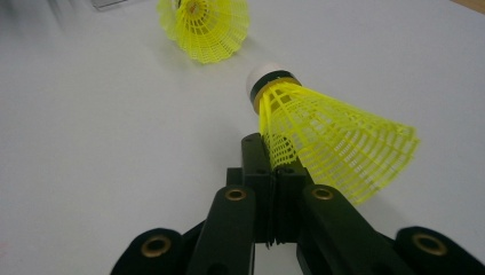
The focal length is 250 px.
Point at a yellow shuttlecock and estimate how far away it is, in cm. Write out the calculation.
Pixel: (206, 24)
Endpoints: (166, 31), (246, 31)
Span in the image = 246 - 166 = 80 px
True span ~ 7.1 cm
Depth = focal length * true span / span in the image = 250 * 7.1 / 80 = 22.2 cm
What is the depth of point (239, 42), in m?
0.23
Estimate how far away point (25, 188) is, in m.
0.15
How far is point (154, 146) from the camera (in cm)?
17.2
